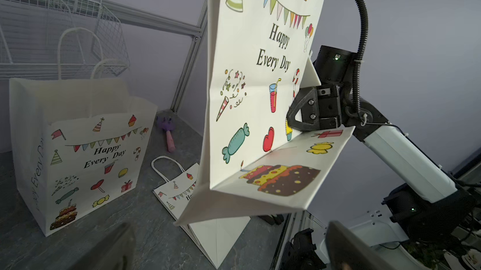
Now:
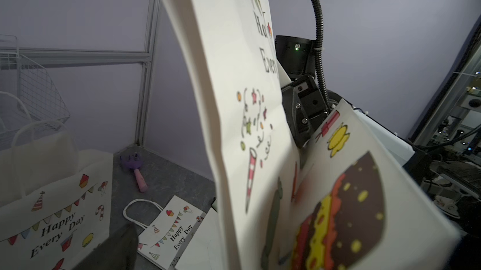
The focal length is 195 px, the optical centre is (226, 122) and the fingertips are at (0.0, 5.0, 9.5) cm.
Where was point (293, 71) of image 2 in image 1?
[331, 78]
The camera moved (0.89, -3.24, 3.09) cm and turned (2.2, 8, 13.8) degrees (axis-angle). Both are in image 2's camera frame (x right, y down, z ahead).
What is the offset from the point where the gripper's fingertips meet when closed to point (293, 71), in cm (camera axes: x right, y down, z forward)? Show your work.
Same point in image 1: (331, 78)
Lens distortion: small
Corrected for the turn = (331, 78) rotated by (-2.2, -8, -13.8) degrees = (286, 69)
Parallax in x = 286 - 293 = -7 px, too small to triangulate
Depth by eye ≈ 28.8 cm
Right of the camera ≈ 10.0 cm
Down from the camera ≈ -7.0 cm
Offset = (right, down, depth) - fingertips = (10.0, -7.0, 28.8) - (0.0, 5.0, 9.5) = (10.0, -12.0, 19.3) cm
If I closed now, would that point be between the fingertips? no
